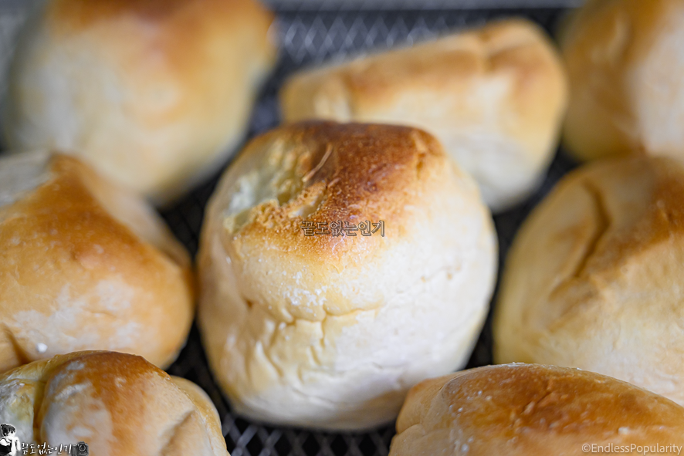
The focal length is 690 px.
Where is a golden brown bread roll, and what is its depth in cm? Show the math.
Position in the image: (342, 285)
Endpoints: (247, 414), (430, 136)
Apparent span = √((430 − 247)² + (414 − 136)²) = 333 px
Physical span ≈ 7.2 cm
Distance = focal length × physical span / apparent span = 690 × 7.2 / 333 = 14.9 cm
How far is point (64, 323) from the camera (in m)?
0.14
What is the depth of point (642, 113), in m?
0.18
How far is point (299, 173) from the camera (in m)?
0.15
